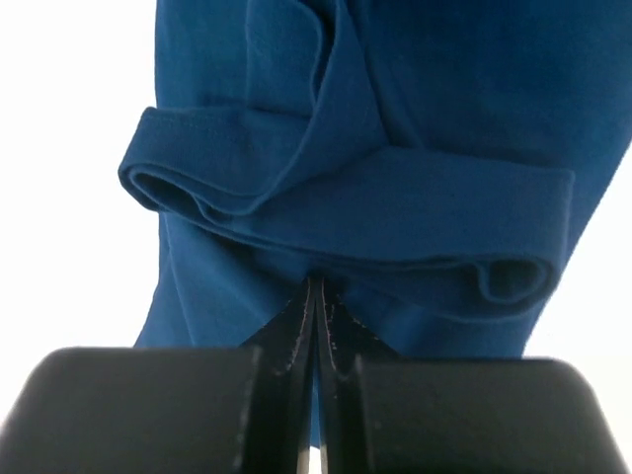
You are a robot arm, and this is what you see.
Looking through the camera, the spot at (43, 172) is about 24.2 cm away.
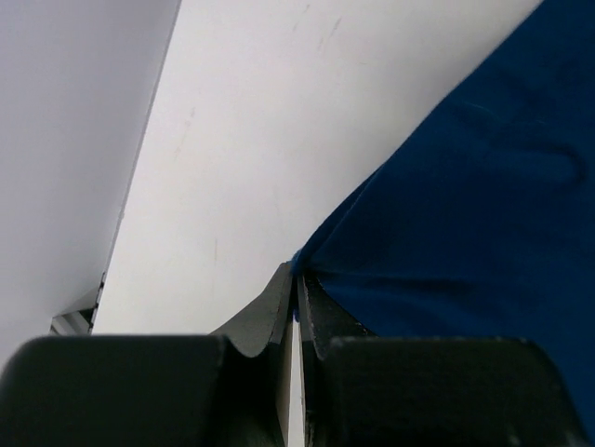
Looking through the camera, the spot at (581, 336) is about 16.0 cm away.
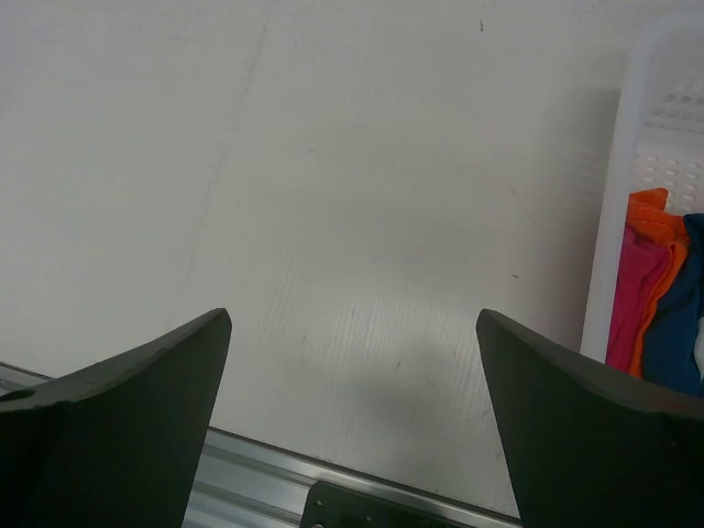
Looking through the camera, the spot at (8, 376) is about 39.1 cm away.
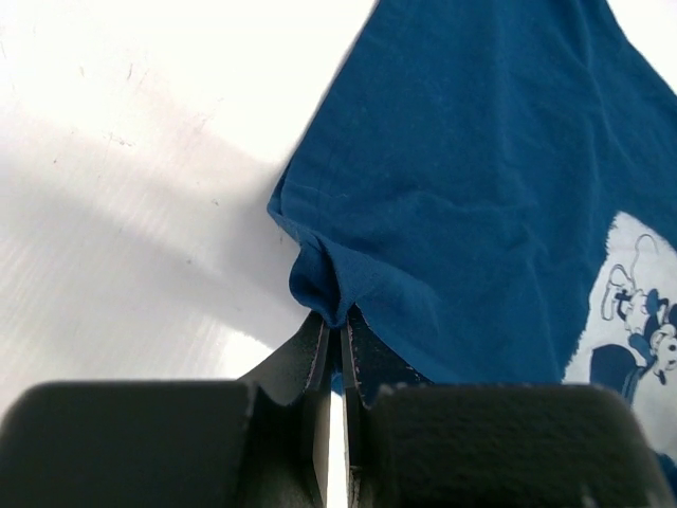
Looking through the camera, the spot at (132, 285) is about 19.4 cm away.
